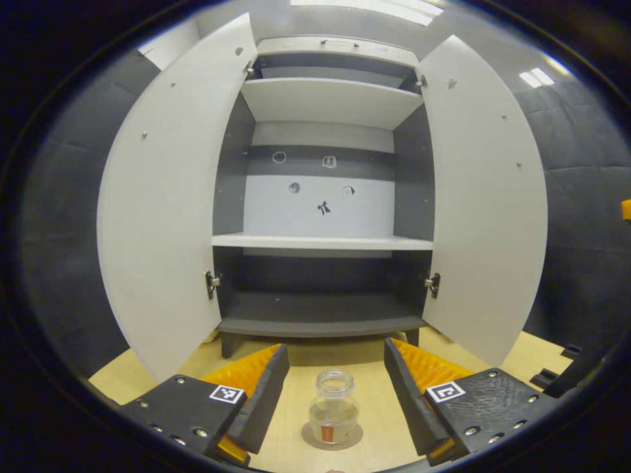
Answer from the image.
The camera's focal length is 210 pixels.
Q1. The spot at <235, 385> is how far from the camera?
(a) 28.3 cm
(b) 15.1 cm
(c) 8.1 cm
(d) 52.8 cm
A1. c

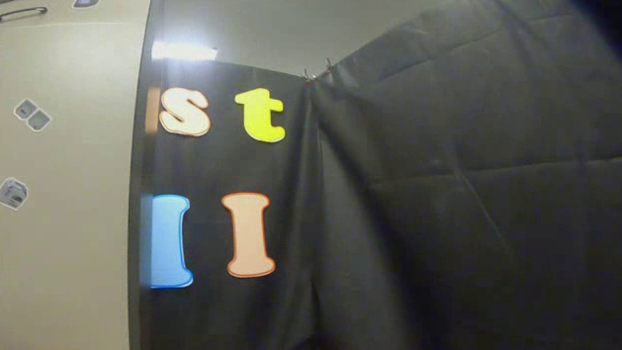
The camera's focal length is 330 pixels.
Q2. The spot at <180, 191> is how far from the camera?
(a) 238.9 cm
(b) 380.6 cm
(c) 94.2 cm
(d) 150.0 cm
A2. c

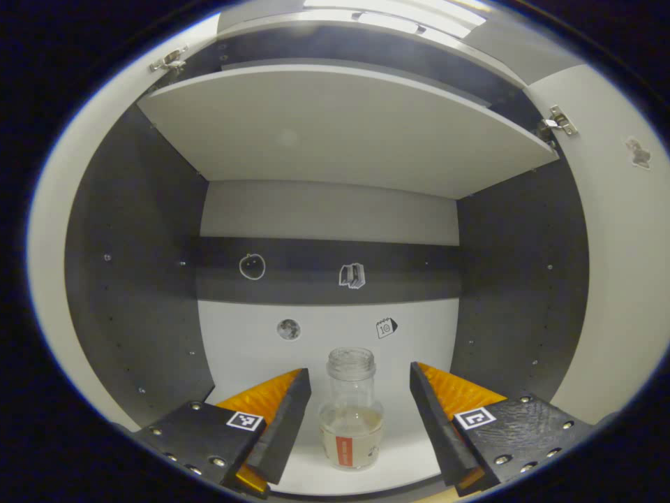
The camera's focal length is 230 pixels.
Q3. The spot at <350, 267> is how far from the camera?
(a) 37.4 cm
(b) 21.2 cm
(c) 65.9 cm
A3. a

